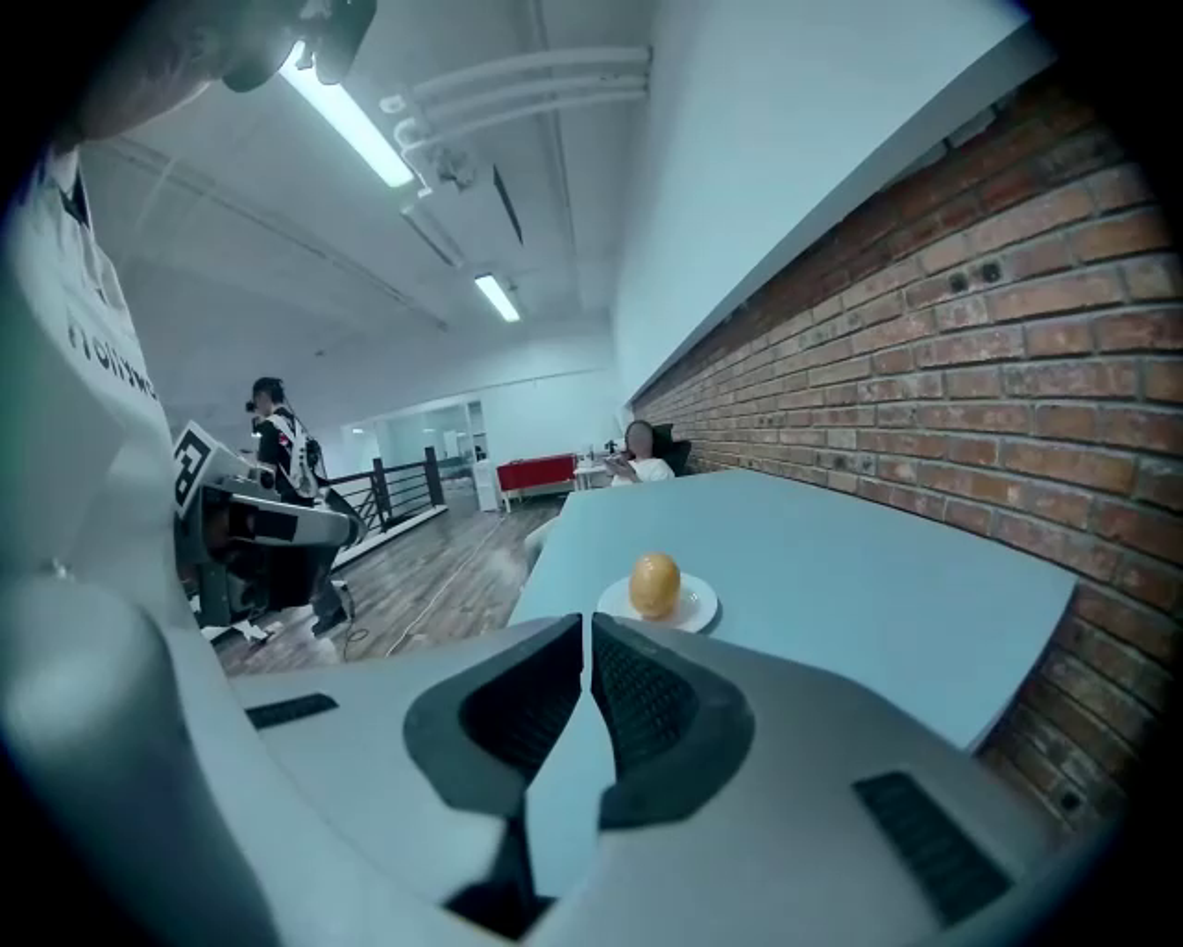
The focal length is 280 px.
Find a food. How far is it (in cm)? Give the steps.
Pixel: (655, 583)
Edges: (629, 586), (679, 586)
Apparent size = 679 - 629 = 50 px
Real size: about 5.8 cm
Distance from the camera = focal length * real size / apparent size = 280 * 5.8 / 50 = 32.5 cm
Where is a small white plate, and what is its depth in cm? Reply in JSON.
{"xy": [695, 609], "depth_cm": 31.9}
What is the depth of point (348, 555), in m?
2.715
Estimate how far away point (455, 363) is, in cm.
435.8
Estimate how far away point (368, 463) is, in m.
4.711
